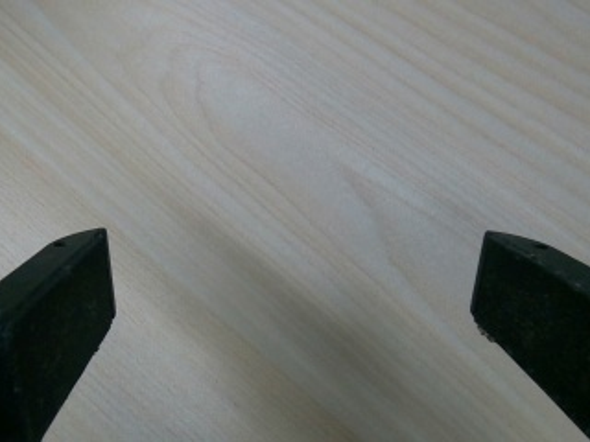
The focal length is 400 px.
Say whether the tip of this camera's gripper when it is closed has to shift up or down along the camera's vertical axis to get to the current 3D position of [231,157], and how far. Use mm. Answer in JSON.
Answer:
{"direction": "up", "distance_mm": 30}

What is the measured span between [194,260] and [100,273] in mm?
59

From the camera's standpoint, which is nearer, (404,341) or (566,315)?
(566,315)

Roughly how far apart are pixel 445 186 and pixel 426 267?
30 millimetres

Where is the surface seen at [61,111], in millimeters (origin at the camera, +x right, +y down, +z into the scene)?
(-93, -44, 151)

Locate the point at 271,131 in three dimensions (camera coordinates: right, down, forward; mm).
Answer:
(-9, -34, 151)

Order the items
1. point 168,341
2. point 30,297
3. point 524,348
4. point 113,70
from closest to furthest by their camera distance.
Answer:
point 30,297
point 524,348
point 168,341
point 113,70

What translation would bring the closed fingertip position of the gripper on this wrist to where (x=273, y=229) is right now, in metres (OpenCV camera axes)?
(-0.006, -0.003, 0.031)

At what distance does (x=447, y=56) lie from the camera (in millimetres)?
159

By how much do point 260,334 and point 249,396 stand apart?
0.067 ft

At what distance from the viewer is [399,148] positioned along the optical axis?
15.1 cm

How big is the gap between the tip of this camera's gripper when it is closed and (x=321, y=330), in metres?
0.040

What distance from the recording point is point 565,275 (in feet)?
0.242

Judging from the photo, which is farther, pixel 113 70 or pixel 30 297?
pixel 113 70

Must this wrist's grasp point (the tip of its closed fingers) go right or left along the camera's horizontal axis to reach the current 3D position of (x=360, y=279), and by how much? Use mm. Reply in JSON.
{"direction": "right", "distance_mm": 24}

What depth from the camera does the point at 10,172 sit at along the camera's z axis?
145 mm

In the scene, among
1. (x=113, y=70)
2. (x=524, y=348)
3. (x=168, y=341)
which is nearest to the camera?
(x=524, y=348)

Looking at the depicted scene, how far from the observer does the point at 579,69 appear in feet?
0.521

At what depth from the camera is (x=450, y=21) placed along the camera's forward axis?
0.531 feet

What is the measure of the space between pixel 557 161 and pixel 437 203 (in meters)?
0.046

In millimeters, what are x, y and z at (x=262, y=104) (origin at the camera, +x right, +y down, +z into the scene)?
(-13, -45, 153)

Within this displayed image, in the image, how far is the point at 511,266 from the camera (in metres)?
0.084

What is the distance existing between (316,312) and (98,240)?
79 mm

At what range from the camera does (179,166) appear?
14.7cm

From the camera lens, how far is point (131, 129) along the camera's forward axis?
0.150 meters

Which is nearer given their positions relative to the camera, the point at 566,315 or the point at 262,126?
the point at 566,315

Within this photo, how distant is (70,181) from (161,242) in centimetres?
4.3
